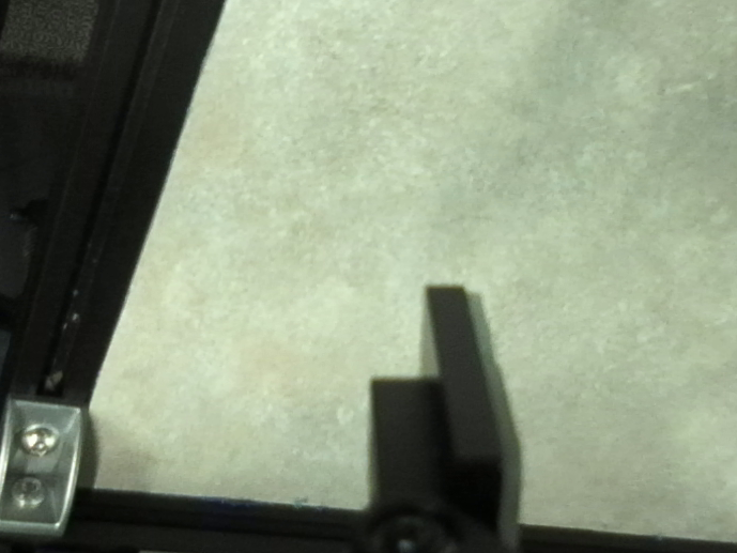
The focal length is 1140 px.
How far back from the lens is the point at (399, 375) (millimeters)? It's about 299mm away.
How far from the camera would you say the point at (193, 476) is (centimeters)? 31cm, roughly.
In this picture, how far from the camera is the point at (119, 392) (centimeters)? Around 28cm.
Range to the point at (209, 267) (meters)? Close to 0.26m.
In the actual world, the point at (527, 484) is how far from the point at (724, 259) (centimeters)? They're about 9cm apart.
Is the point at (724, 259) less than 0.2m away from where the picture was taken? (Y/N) N
